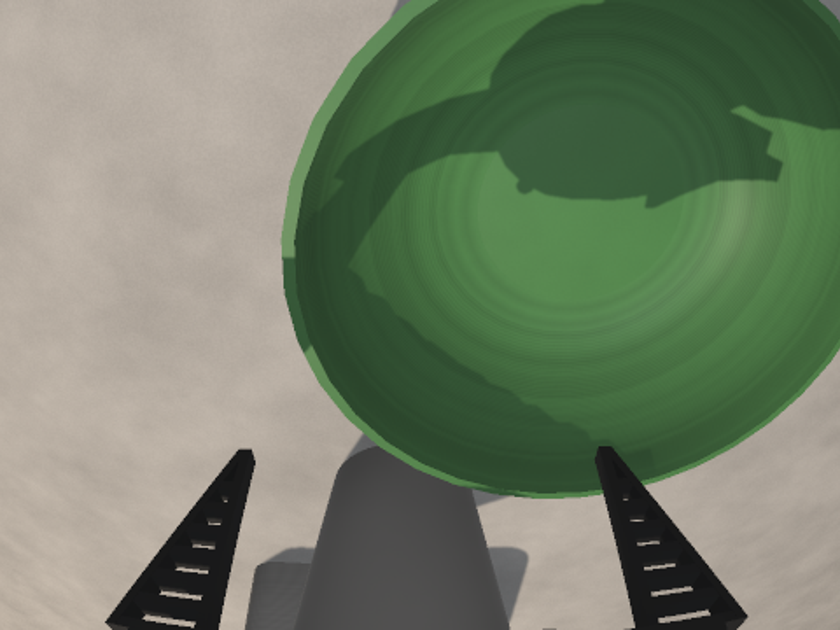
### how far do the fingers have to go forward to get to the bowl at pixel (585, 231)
7.1 centimetres

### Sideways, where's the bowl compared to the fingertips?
right 5.0 centimetres

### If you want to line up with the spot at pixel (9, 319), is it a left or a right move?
left

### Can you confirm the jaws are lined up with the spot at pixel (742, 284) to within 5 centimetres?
no

